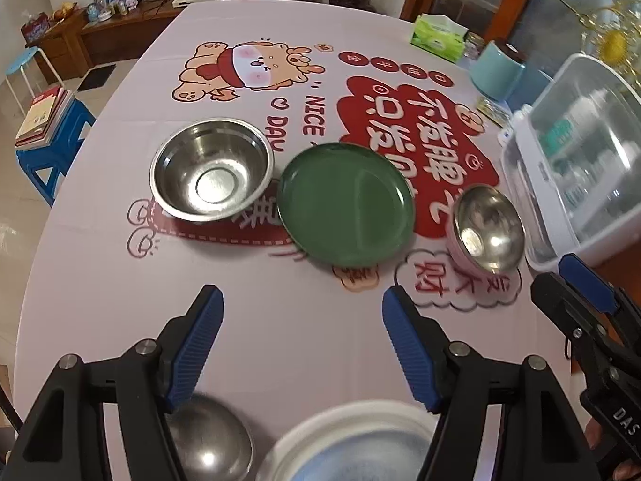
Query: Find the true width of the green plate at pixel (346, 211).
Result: 17.8cm
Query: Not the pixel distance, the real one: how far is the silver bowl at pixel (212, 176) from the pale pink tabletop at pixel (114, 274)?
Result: 18.7cm
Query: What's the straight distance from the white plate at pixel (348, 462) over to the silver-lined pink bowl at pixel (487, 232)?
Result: 33.2cm
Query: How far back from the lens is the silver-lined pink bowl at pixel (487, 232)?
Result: 32.9cm
